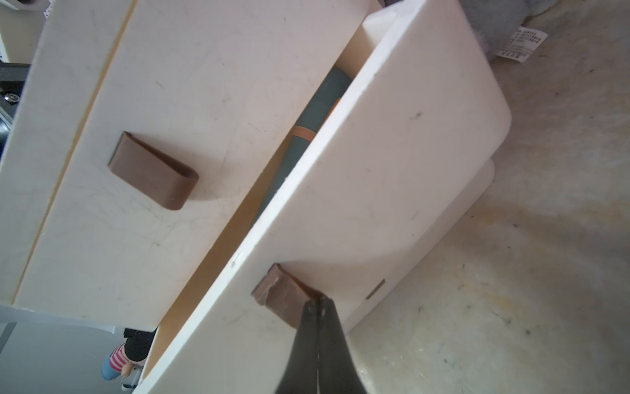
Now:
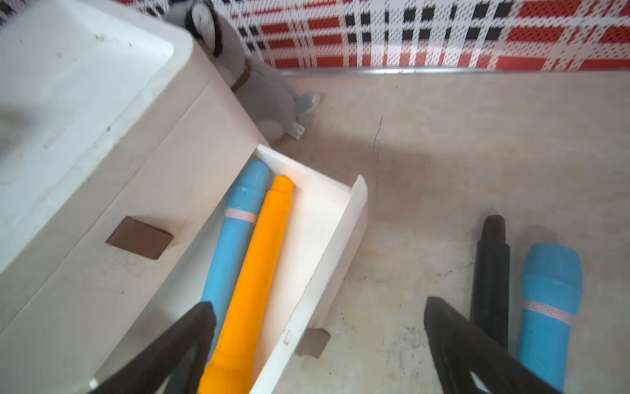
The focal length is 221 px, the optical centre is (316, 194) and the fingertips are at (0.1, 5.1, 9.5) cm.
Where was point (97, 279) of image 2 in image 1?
[116, 217]
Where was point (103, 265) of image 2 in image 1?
[119, 200]
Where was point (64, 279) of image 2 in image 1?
[74, 205]
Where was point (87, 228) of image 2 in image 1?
[73, 137]
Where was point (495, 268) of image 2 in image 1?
out of view
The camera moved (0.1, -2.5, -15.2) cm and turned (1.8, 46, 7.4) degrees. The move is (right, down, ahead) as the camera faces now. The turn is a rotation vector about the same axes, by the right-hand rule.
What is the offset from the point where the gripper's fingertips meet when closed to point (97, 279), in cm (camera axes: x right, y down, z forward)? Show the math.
Same point in image 1: (116, 217)
Lens distortion: small
Without the rotation = (116, 217) rotated by (-1.8, -46, -7.4) degrees = (-6029, 1507)
Parallax in x = -6029 - 97 = -6126 px
Pixels from centre = -6029 - 316 = -6345 px
Depth = (focal length · move right - pixels from centre · move ahead) / parallax = (221 · 0.1 - (-6345) · (-15.2)) / (-6126) = (22.1 - 96444) / (-6126) = -96421.9 / (-6126) = 15.7 cm
Right of the camera ≈ -15.6 cm
Down from the camera ≈ 5.7 cm
From the fingertips = (right, down, depth) - fingertips = (-15.6, 5.7, 15.7) - (0.1, 5.1, 9.5) = (-15.7, 0.6, 6.2) cm
Between the fingers? no
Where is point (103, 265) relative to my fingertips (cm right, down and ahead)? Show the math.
Same point in image 1: (119, 200)
Lens distortion: small
Without the rotation = (119, 200) rotated by (-1.8, -46, -7.4) degrees = (-5078, 993)
Parallax in x = -5078 - 103 = -5181 px
Pixels from centre = -5078 - 316 = -5394 px
Depth = (focal length · move right - pixels from centre · move ahead) / parallax = (221 · 0.1 - (-5394) · (-15.2)) / (-5181) = (22.1 - 81988.8) / (-5181) = -81966.7 / (-5181) = 15.8 cm
Right of the camera ≈ -15.3 cm
Down from the camera ≈ 4.8 cm
From the fingertips = (right, down, depth) - fingertips = (-15.3, 4.8, 15.8) - (0.1, 5.1, 9.5) = (-15.4, -0.3, 6.3) cm
Between the fingers? no
